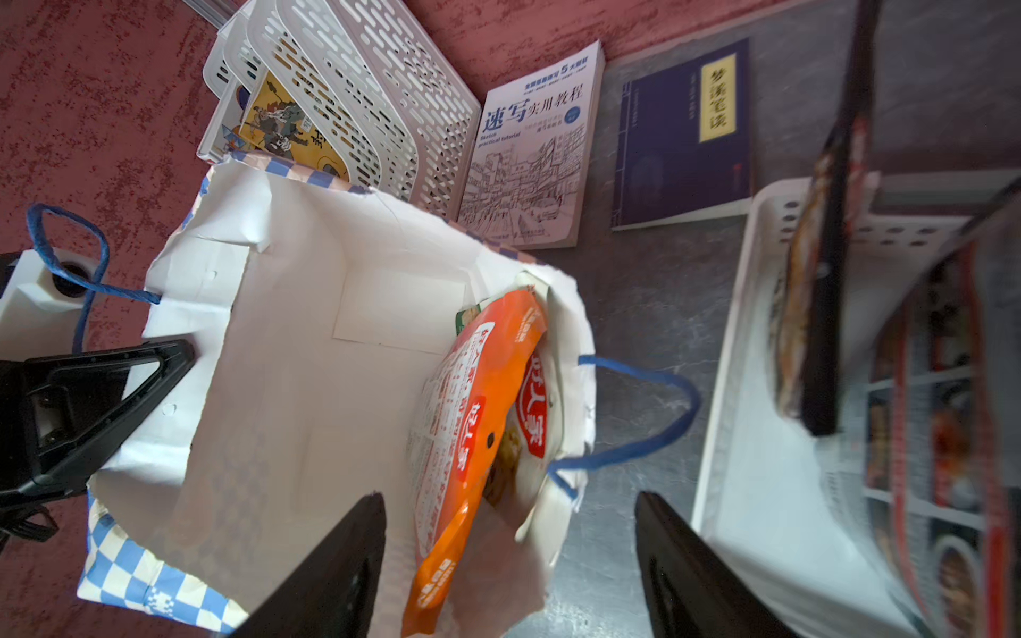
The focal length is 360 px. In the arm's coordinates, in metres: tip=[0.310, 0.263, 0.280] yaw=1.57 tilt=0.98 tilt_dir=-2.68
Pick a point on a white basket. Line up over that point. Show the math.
White basket: pixel (763, 519)
Going straight down, the gripper lands at: (680, 485)
Offset right in the picture: about 0.054 m
Offset up in the picture: about -0.021 m
Picture right, in the arm's axes = (cos(yaw), sin(yaw)) = (cos(1.57), sin(1.57)) = (0.001, 1.000)
Picture up, in the arm's axes = (-sin(yaw), cos(yaw)) = (-1.000, 0.001)
Move = offset right * picture right + offset up * picture up = 0.054 * (0.001, 1.000) + (-0.021) * (-1.000, 0.001) = (0.021, 0.054) m
New position = tip + move = (0.310, 0.263) + (0.021, 0.054) = (0.331, 0.317) m
Distance to move = sqrt(0.021^2 + 0.054^2) = 0.058 m
Lined up before the move (within 0.02 m)? 0.058 >= 0.02, so no
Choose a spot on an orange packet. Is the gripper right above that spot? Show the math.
Orange packet: pixel (469, 393)
Going straight down, the gripper lands at: (680, 485)
Offset right in the picture: about -0.052 m
Offset up in the picture: about 0.042 m
Picture right, in the arm's axes = (cos(yaw), sin(yaw)) = (cos(1.57), sin(1.57)) = (0.001, 1.000)
Picture up, in the arm's axes = (-sin(yaw), cos(yaw)) = (-1.000, 0.001)
Move = offset right * picture right + offset up * picture up = -0.052 * (0.001, 1.000) + 0.042 * (-1.000, 0.001) = (-0.042, -0.052) m
New position = tip + move = (0.310, 0.263) + (-0.042, -0.052) = (0.268, 0.211) m
Distance to move = sqrt((-0.042)^2 + (-0.052)^2) = 0.067 m
Lined up (within 0.02 m)? 0.067 >= 0.02, so no
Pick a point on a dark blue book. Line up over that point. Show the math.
Dark blue book: pixel (682, 178)
Going straight down, the gripper lands at: (680, 485)
Offset right in the picture: about 0.047 m
Offset up in the picture: about 0.269 m
Picture right, in the arm's axes = (cos(yaw), sin(yaw)) = (cos(1.57), sin(1.57)) = (0.001, 1.000)
Picture up, in the arm's axes = (-sin(yaw), cos(yaw)) = (-1.000, 0.001)
Move = offset right * picture right + offset up * picture up = 0.047 * (0.001, 1.000) + 0.269 * (-1.000, 0.001) = (-0.269, 0.047) m
New position = tip + move = (0.310, 0.263) + (-0.269, 0.047) = (0.041, 0.310) m
Distance to move = sqrt((-0.269)^2 + 0.047^2) = 0.273 m
Lined up before the move (within 0.02 m)? 0.273 >= 0.02, so no
